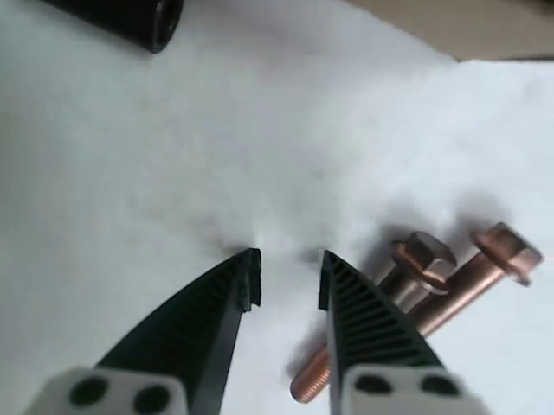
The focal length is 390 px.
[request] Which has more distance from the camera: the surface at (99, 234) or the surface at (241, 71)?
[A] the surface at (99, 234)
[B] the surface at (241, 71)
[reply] [A]
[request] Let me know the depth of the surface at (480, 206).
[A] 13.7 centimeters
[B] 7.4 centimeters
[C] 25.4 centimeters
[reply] [A]
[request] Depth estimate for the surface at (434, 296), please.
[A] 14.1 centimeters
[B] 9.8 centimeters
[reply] [A]
